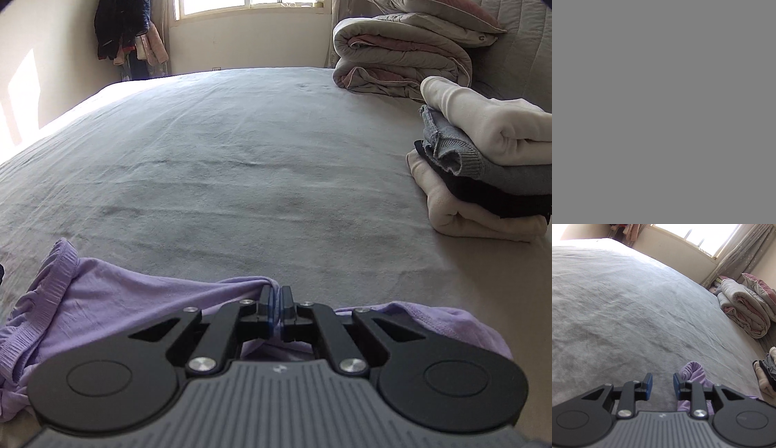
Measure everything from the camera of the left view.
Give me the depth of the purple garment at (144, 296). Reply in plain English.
Its depth is about 17.1 cm.
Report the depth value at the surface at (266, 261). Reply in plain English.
Approximately 23.1 cm.
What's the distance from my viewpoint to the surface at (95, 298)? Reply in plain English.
It's about 16.7 cm away.
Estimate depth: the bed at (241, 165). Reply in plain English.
Roughly 36.2 cm from the viewpoint.
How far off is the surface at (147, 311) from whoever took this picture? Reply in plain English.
Depth: 16.3 cm.
